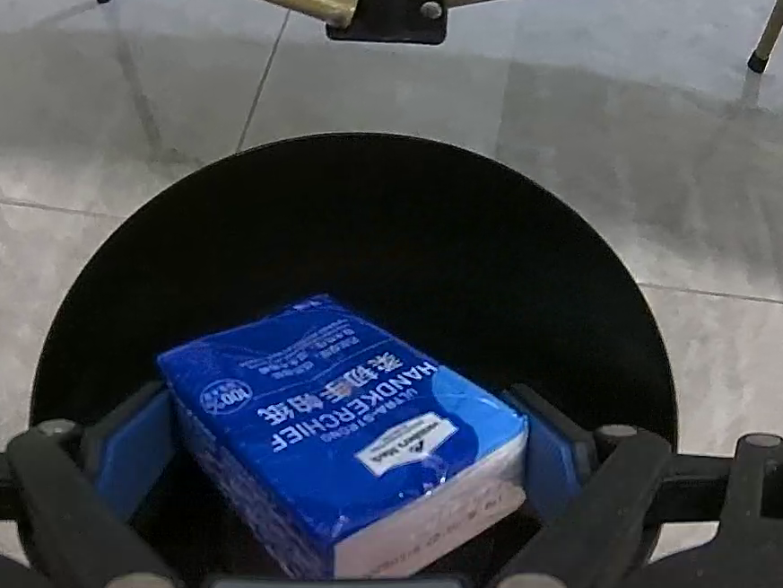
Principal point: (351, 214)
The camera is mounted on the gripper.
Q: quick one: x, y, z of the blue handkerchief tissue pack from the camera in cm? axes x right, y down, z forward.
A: (-0.1, 3.5, 11.5)
